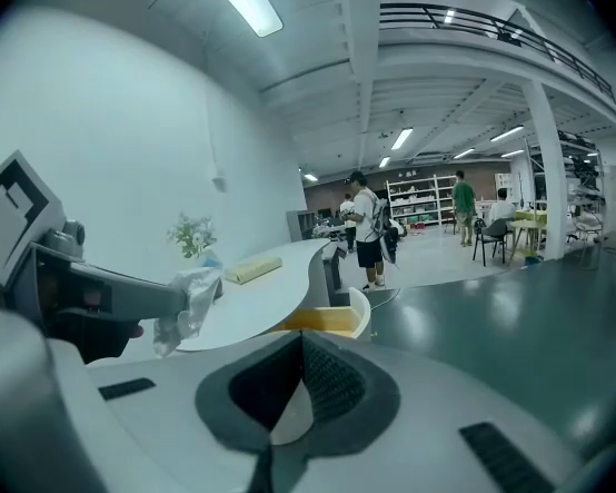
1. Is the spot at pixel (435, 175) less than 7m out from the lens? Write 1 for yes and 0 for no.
1
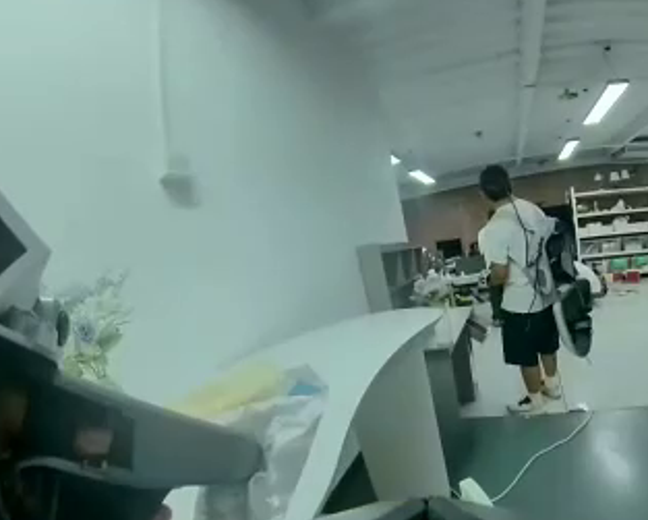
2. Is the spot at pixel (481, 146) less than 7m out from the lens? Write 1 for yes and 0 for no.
1
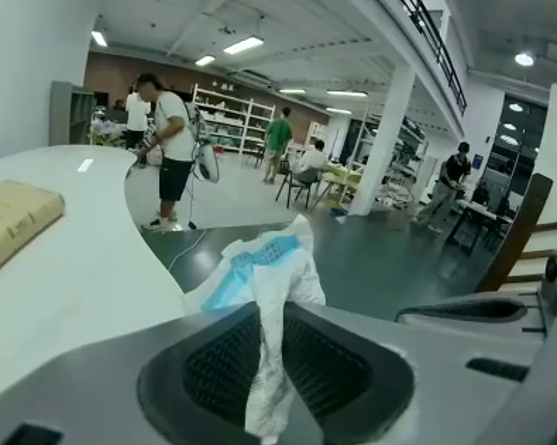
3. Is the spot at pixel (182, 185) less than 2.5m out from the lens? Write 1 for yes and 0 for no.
1
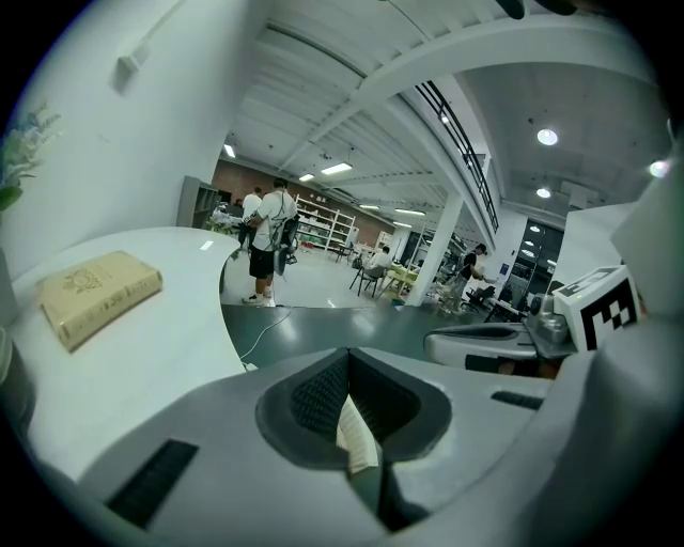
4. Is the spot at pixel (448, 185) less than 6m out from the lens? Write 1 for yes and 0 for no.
1
